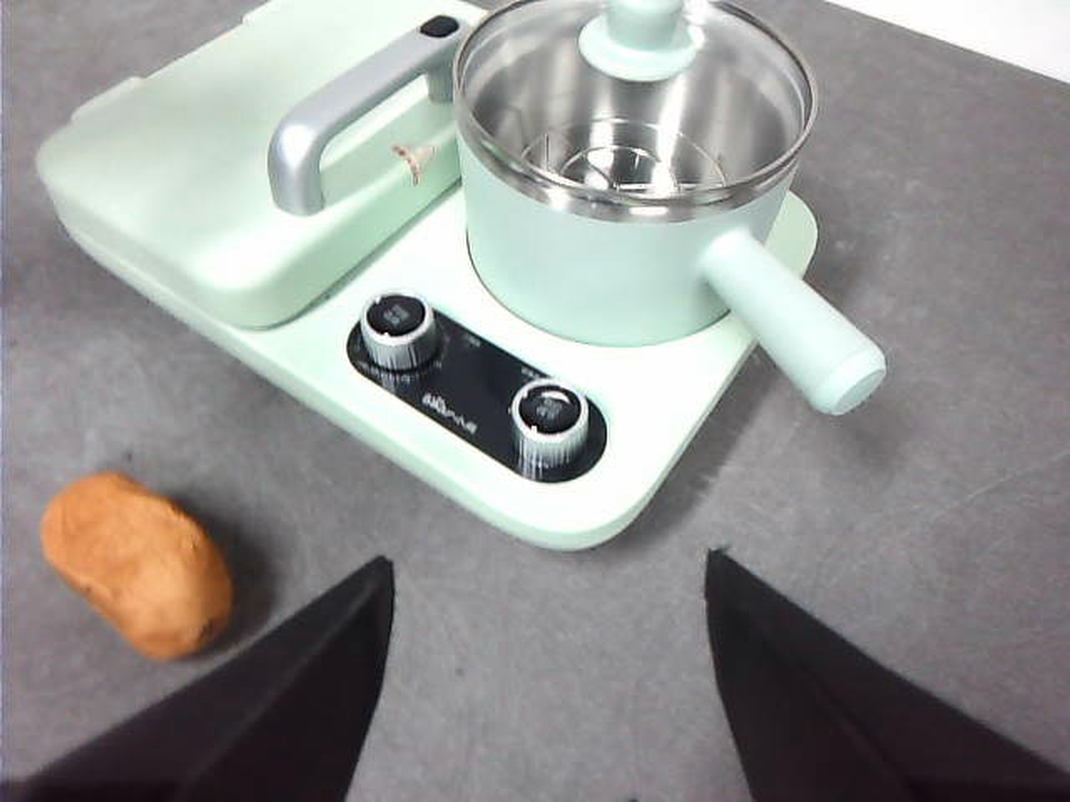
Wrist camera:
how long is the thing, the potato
About 3.6 inches.

